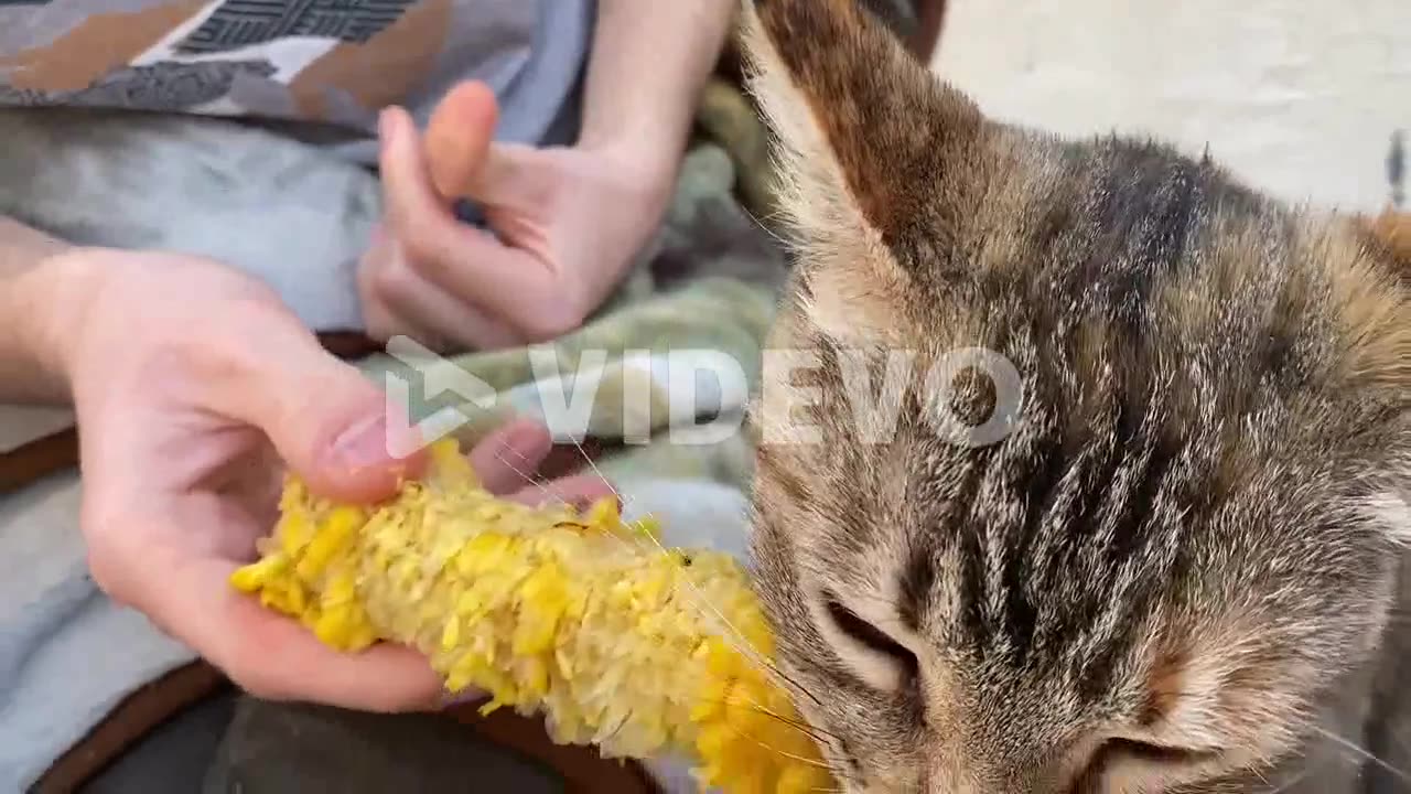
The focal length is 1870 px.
width across the corn cob:
4.4 cm
the corn cob distance to camera:
36.1 cm
